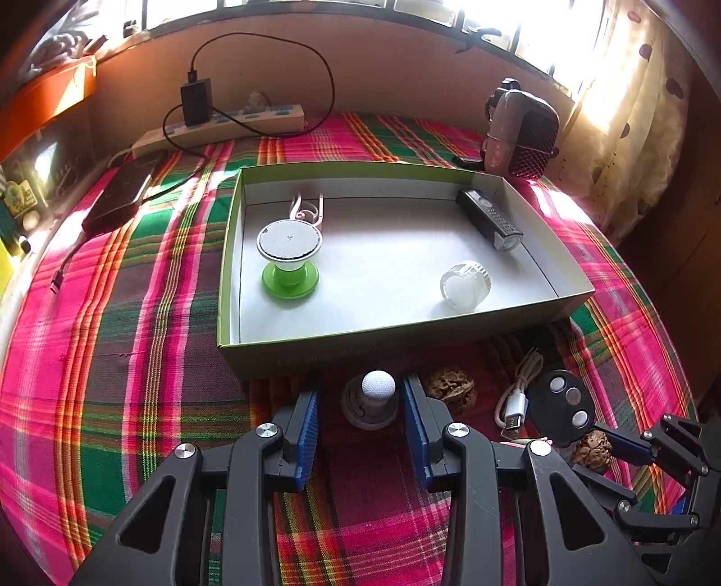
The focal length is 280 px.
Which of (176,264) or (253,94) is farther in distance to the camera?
(253,94)

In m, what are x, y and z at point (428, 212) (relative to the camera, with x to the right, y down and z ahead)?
(0.059, -0.080, 0.224)

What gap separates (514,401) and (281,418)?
11.0 centimetres

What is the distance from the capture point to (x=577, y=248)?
0.254 metres

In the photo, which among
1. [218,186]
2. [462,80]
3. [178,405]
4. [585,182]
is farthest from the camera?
[585,182]

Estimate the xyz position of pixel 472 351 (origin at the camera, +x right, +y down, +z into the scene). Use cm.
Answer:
(6.5, 2.6, 15.0)

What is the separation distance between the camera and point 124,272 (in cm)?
14.9

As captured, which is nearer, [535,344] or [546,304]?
[546,304]

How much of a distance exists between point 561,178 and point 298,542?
88.2cm

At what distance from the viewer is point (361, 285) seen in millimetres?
167

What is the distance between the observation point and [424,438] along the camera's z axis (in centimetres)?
7.5

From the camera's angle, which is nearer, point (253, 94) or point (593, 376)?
point (593, 376)

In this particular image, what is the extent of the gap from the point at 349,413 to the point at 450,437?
0.050 m

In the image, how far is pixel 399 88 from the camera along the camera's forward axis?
387 millimetres

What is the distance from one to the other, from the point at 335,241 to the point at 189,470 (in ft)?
0.525

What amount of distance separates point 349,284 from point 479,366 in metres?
0.090

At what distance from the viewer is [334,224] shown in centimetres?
19.6

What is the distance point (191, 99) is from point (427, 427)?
1.420 ft

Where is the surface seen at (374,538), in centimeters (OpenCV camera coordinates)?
(0.6, 10.0, 8.9)

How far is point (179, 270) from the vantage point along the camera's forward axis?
0.517ft

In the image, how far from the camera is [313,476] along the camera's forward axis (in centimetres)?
10.3

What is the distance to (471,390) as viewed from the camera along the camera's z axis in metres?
0.117

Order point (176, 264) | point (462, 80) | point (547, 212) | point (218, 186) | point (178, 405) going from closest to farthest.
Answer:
point (178, 405), point (176, 264), point (218, 186), point (547, 212), point (462, 80)
